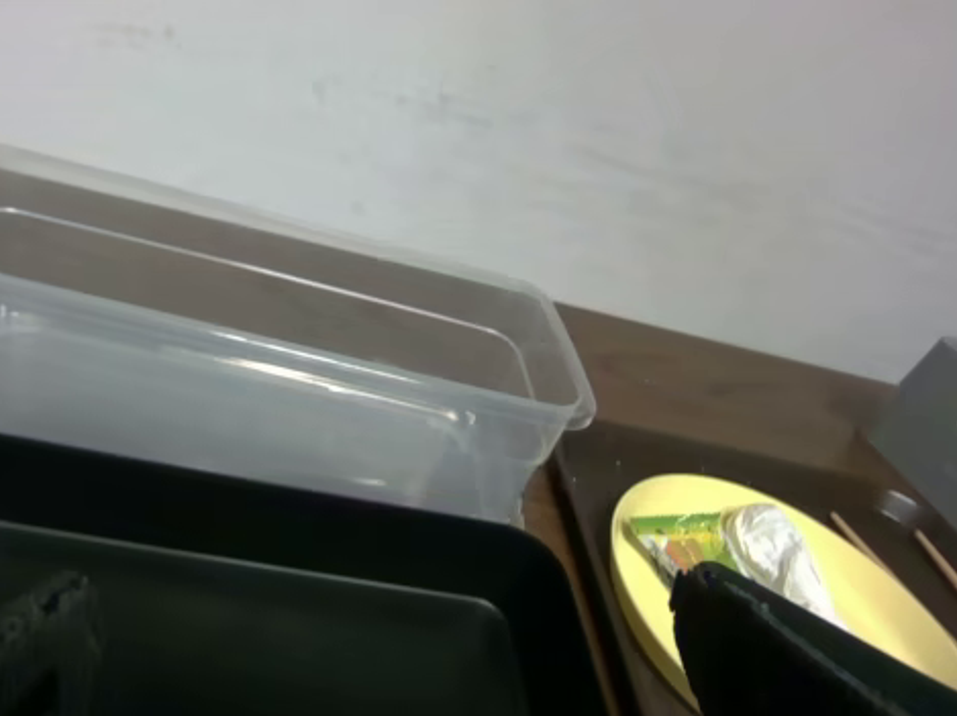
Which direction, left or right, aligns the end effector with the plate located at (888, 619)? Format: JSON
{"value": "right"}
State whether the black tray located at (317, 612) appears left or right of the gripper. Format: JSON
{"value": "left"}
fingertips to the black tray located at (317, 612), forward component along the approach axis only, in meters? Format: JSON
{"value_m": 0.133}
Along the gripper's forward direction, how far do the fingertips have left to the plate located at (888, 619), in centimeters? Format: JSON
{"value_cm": 18.9}
